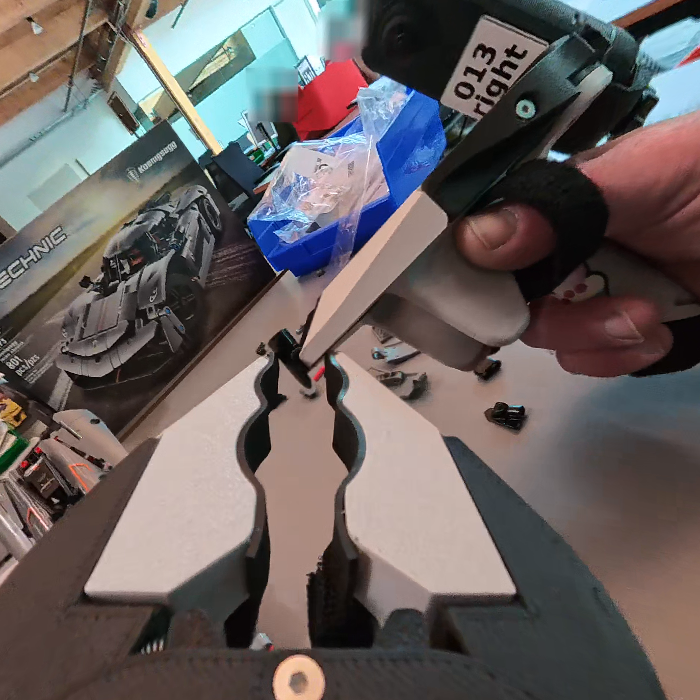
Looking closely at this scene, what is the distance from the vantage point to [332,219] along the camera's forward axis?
22.49 inches

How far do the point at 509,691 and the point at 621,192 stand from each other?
0.149 metres

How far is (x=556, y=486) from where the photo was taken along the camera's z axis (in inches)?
7.76

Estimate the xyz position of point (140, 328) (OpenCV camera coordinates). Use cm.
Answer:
(-30.3, -2.8, 56.1)

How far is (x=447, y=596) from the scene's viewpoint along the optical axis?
6.0 cm

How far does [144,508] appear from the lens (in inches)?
2.73

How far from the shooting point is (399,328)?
173mm

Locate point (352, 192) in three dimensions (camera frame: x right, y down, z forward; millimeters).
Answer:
(-4, -191, 544)

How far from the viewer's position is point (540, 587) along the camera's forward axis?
0.209 ft

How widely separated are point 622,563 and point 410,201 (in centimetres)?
15.5

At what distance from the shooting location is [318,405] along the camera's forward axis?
1.128 feet

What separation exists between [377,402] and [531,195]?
8.3 centimetres

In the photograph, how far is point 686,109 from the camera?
1.310 ft

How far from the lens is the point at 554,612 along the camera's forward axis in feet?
0.197

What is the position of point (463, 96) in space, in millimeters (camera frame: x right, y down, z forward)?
(50, -116, 217)
